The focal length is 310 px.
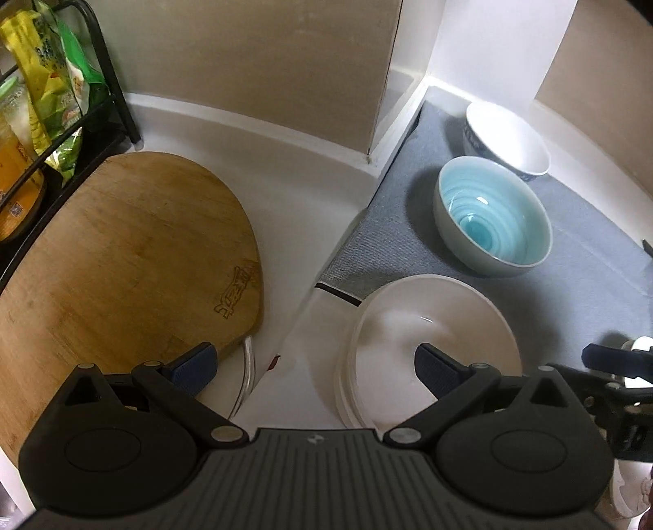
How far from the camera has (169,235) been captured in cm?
22.0

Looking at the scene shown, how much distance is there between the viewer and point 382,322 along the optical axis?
0.196 m

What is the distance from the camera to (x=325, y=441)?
59 millimetres

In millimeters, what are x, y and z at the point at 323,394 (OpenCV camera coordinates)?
(5, 74, 181)

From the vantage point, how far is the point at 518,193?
23.3cm

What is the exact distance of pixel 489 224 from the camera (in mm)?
251

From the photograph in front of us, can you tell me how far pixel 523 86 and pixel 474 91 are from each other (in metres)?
0.067

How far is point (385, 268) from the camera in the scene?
22.5 centimetres

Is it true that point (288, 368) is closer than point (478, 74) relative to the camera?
Yes

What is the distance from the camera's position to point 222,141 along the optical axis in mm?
245

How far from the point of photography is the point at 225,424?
0.064 metres

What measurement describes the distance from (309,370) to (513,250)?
214 millimetres

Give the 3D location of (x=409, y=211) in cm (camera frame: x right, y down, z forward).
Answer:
(8.1, -5.5, 24.9)

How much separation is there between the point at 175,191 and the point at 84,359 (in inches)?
6.31

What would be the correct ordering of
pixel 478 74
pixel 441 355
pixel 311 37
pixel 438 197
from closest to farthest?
pixel 441 355, pixel 311 37, pixel 438 197, pixel 478 74

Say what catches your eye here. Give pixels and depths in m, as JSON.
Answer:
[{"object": "wooden board", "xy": [123, 261], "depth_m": 0.207}, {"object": "tabletop", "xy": [310, 171], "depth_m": 0.232}]

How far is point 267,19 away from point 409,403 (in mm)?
265

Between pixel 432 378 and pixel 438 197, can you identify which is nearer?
pixel 432 378
